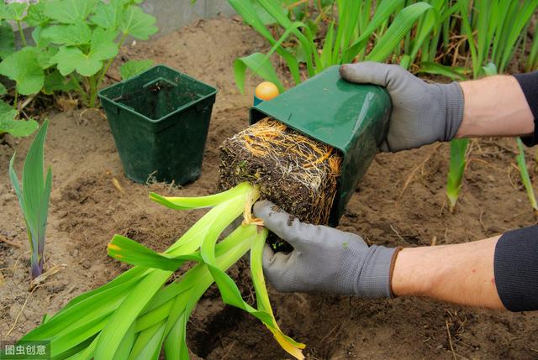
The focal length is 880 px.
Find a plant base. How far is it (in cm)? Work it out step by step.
Position in the image: (283, 169)
Edges: (225, 140), (335, 194)
Apparent size = √((335 − 225)² + (194 − 140)²) = 123 px
Physical size ≈ 13.4 cm
Distance = focal length × physical size ÷ apparent size = 880 × 13.4 ÷ 123 = 95.9 cm
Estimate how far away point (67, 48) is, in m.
1.217
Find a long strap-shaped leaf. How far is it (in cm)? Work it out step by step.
Position in the image: (159, 280)
Edges: (95, 356), (245, 195)
Apparent size = √((245 − 95)² + (356 − 195)²) = 220 px
Physical size ≈ 21.7 cm
Distance = focal length × physical size ÷ apparent size = 880 × 21.7 ÷ 220 = 86.8 cm
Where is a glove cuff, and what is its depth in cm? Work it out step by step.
Position in the image: (452, 108)
Edges: (452, 138), (453, 81)
Apparent size = √((453 − 452)² + (138 − 81)²) = 57 px
Physical size ≈ 7.2 cm
Distance = focal length × physical size ÷ apparent size = 880 × 7.2 ÷ 57 = 111.2 cm
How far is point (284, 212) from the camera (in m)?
0.946
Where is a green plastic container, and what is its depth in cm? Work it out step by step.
Position in the image: (335, 122)
Edges: (298, 86), (371, 161)
Apparent size = √((371 − 298)² + (161 − 86)²) = 105 px
Physical size ≈ 12.1 cm
Distance = focal length × physical size ÷ apparent size = 880 × 12.1 ÷ 105 = 101.4 cm
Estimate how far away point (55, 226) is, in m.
1.123
